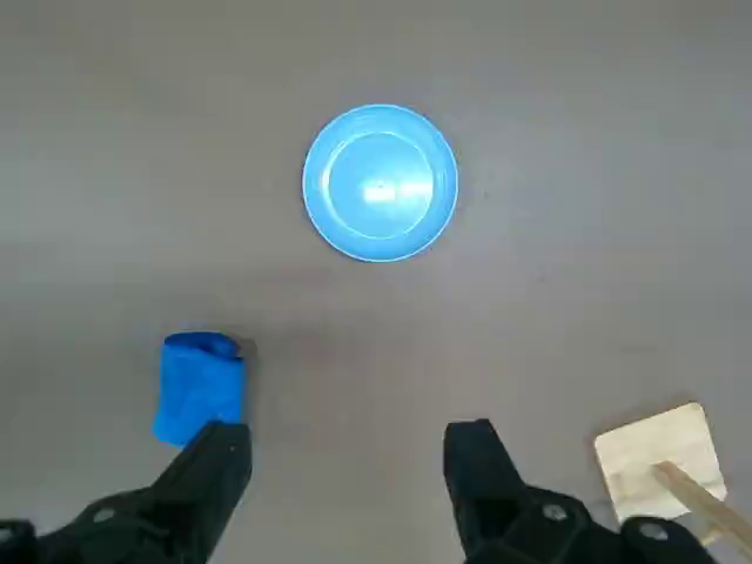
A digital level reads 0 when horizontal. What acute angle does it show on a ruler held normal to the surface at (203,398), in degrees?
81
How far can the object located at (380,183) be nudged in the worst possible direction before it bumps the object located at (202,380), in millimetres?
182
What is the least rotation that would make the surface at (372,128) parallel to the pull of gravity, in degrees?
72
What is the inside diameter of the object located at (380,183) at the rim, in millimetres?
184
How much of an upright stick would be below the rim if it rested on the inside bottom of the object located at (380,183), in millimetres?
15
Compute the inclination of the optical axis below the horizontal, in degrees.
83
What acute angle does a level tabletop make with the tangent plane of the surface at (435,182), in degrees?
20
